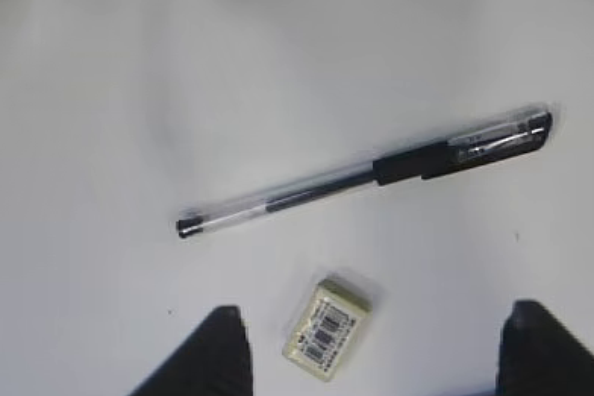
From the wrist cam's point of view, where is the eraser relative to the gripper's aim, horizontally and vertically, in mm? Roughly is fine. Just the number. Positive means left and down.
(13, 99)
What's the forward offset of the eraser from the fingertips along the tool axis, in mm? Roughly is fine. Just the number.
133
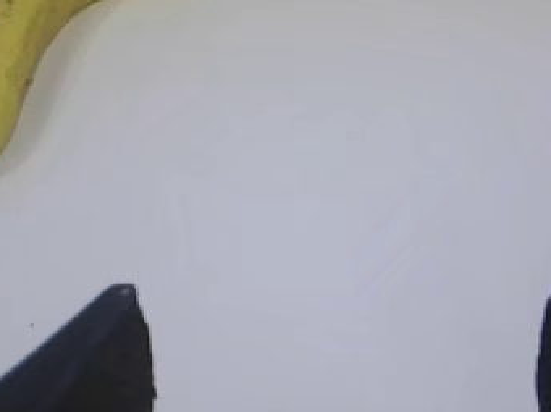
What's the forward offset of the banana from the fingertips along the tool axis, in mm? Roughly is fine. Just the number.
323
